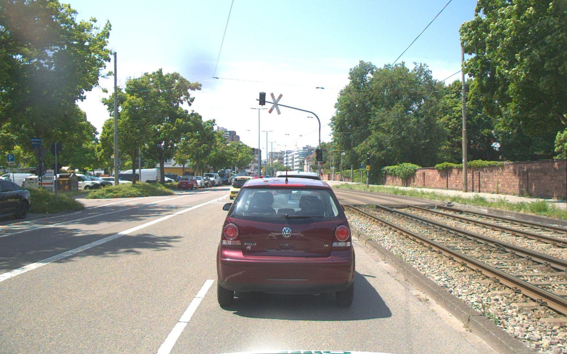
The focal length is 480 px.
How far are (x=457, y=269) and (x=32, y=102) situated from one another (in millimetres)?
20129

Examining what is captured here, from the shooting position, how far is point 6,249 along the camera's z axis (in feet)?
32.3

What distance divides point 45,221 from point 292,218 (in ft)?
49.2

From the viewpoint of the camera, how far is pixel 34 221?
17345 millimetres

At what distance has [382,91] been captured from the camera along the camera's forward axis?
228 ft

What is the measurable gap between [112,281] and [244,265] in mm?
2571

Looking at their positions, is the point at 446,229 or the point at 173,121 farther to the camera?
the point at 173,121

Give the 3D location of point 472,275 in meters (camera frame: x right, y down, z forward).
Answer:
(2.96, 1.55, 7.64)

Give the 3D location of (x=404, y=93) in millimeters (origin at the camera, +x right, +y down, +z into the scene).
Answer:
(16871, -11222, 69073)

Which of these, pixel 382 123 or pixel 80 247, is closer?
pixel 80 247

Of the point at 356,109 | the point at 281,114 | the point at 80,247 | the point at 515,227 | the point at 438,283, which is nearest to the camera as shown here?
the point at 438,283

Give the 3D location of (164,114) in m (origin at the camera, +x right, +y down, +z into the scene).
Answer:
(-13.01, -5.98, 50.23)

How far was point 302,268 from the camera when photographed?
5117 mm

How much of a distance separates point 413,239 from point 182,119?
39.5m

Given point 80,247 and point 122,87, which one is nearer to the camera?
point 80,247

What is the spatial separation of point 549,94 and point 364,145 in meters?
44.8

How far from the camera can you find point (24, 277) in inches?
272

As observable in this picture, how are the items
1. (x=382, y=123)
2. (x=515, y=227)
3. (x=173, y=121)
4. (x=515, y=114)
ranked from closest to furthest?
(x=515, y=227), (x=515, y=114), (x=173, y=121), (x=382, y=123)

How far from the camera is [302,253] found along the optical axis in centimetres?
517

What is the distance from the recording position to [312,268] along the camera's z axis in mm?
5196

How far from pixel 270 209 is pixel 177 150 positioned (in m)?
48.5

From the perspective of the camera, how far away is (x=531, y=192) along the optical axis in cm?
2800

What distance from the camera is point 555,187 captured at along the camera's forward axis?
25.5 m
